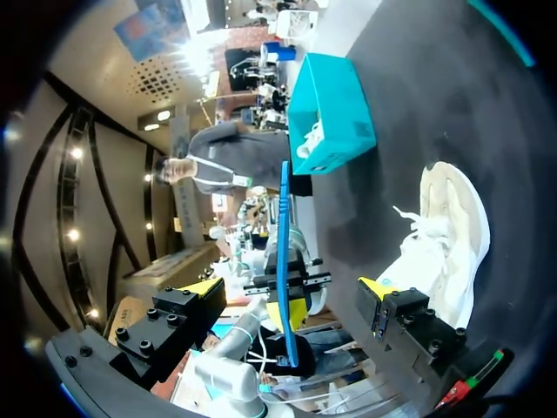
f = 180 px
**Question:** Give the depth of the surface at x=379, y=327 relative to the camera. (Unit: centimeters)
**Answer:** 7.4 cm

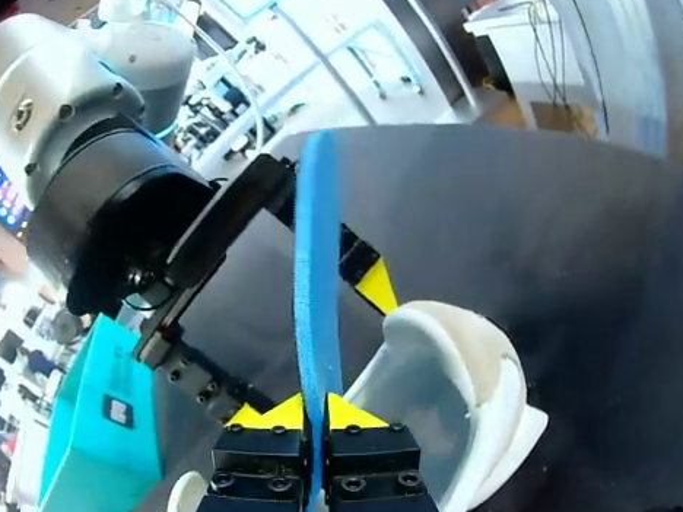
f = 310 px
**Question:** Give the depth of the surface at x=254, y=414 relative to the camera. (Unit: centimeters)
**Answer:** 14.5 cm

